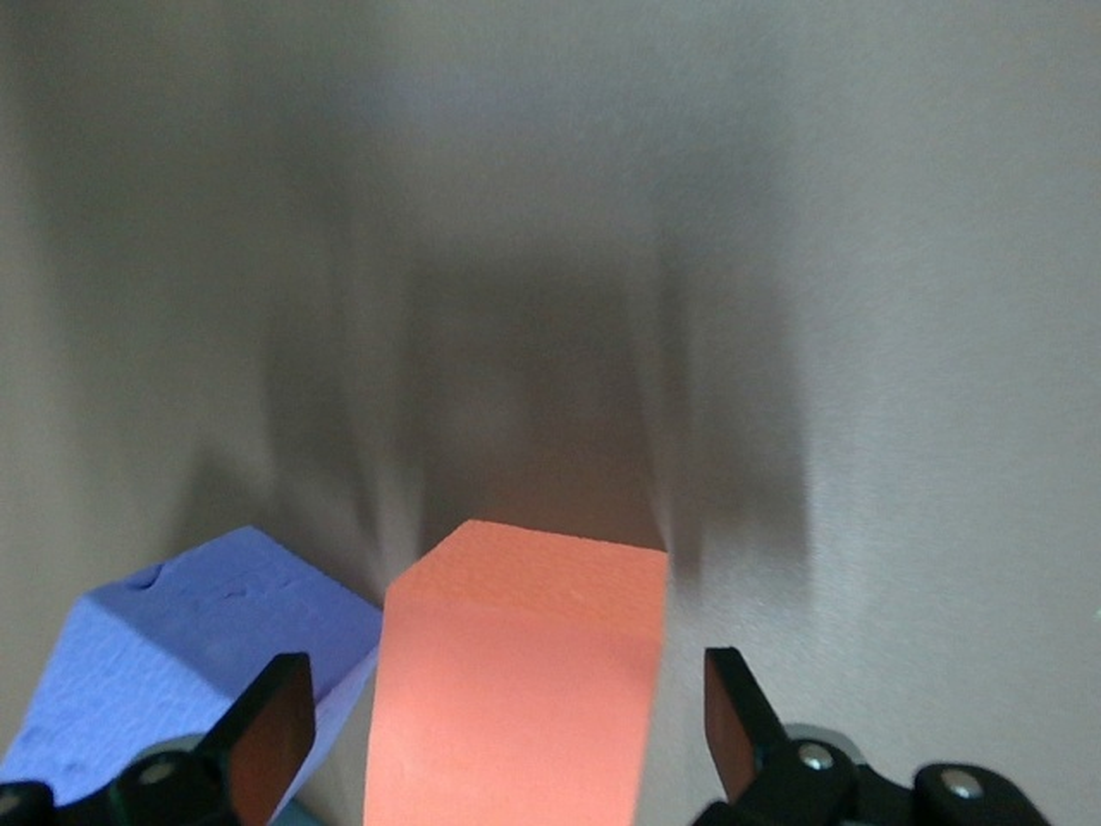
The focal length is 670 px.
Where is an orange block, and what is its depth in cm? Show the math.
Position in the image: (522, 649)
Edges: (379, 668), (653, 699)
Span in pixels = sqrt((653 - 379)^2 + (699 - 668)^2) = 276 px
True span ≈ 5.7 cm
Distance from the camera = focal length * true span / span in pixels = 670 * 5.7 / 276 = 13.8 cm
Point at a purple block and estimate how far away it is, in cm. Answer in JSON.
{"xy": [159, 646], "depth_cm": 14.7}
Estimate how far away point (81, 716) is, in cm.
15.0
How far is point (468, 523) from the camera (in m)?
0.189
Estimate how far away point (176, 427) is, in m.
0.209
